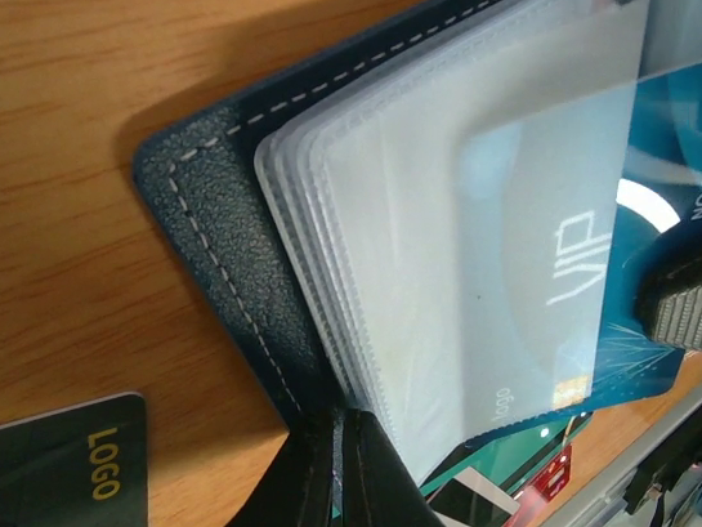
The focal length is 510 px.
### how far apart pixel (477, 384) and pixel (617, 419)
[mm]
Straight line: 194 mm.

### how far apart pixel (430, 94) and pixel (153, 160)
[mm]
Straight line: 35 mm.

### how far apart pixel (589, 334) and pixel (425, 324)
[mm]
Straight line: 46 mm.

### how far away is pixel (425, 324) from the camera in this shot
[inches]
3.5 in.

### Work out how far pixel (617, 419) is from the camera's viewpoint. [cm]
Pixel (617, 419) sits about 26.0 cm away.

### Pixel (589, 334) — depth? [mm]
Close to 112 mm.

